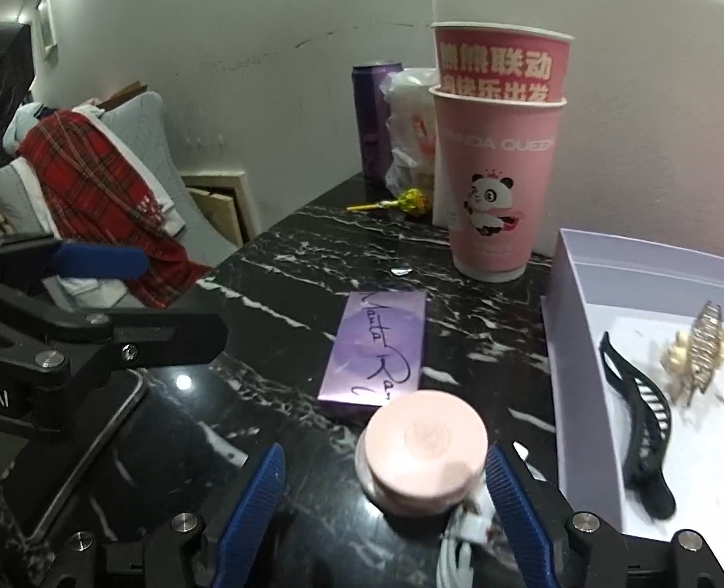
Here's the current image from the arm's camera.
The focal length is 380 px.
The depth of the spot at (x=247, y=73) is 27 inches.
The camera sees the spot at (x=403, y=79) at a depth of 12 inches.
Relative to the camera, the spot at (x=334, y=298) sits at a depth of 11 inches.
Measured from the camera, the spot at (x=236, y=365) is 9 inches away.
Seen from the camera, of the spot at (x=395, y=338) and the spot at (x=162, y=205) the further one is the spot at (x=162, y=205).
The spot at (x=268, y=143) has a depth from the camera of 30 inches.
